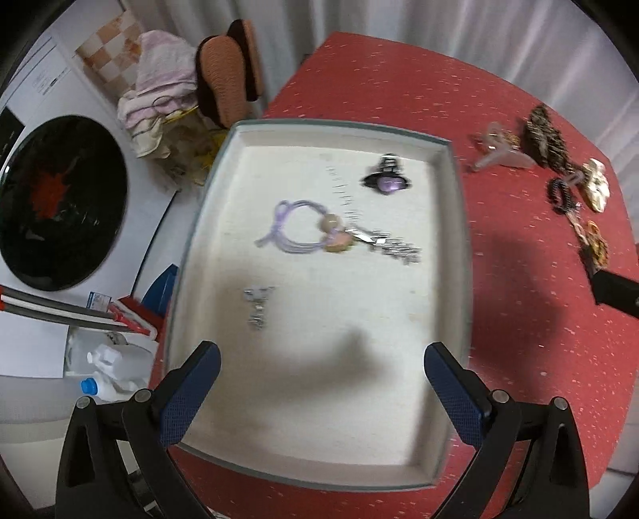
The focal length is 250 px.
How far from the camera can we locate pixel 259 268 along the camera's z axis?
194 mm

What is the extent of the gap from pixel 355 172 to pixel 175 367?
226 mm

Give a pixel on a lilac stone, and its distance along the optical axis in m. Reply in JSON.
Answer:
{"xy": [385, 180], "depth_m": 0.191}

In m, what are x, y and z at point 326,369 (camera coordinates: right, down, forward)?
(0.004, 0.071, 0.172)

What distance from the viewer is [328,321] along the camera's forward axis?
180 mm

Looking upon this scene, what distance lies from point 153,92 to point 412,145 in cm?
55.8

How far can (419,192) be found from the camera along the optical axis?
20.5 cm

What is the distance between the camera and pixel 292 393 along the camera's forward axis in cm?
16.9

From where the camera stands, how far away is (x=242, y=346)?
0.588 ft

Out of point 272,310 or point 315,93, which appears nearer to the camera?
point 272,310

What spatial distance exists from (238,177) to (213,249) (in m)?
0.08

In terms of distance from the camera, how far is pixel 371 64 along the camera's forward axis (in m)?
0.28

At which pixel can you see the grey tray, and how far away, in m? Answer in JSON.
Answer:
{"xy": [455, 208], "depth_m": 0.176}

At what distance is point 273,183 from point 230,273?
0.296 ft

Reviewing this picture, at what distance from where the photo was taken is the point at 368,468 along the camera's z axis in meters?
0.15

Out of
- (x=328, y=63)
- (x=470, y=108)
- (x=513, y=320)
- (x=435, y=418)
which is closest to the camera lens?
(x=435, y=418)

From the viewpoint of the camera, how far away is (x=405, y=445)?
6.06 inches

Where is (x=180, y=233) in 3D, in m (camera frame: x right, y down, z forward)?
(-0.551, -0.153, 0.839)

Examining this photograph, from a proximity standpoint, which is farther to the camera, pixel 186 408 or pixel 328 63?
pixel 328 63
